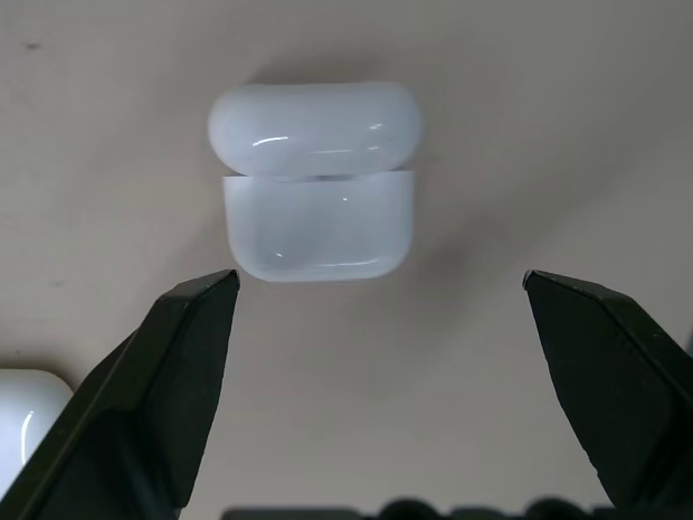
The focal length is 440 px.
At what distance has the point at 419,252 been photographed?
120mm

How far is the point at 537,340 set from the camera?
0.116 m

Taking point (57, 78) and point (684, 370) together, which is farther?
point (57, 78)

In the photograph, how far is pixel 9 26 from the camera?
0.342ft

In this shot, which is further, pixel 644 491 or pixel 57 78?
pixel 57 78

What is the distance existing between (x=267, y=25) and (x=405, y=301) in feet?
0.258

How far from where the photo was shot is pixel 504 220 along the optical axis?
11.9 cm

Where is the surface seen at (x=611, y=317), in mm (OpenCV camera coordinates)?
(45, 10, 74)

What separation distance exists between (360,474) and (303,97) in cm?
10.5

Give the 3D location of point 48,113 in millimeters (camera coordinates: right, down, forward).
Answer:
(-75, -37, 109)

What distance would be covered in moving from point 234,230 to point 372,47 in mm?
57

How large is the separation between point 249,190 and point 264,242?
1.2 centimetres

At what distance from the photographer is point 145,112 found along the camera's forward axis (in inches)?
4.29

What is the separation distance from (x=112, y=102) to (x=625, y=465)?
0.132 meters

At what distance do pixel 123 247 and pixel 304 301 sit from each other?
0.051 meters

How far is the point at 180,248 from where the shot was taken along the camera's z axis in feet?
0.386

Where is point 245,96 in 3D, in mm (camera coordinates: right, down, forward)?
(-21, -34, 91)

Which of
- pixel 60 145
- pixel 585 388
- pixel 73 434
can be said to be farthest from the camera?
pixel 60 145

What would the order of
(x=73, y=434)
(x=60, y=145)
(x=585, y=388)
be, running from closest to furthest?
(x=73, y=434) → (x=585, y=388) → (x=60, y=145)

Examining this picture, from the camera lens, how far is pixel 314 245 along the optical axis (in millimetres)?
105

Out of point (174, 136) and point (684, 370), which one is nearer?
point (684, 370)

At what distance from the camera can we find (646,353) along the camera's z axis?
6.6 cm

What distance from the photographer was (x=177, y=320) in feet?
0.231
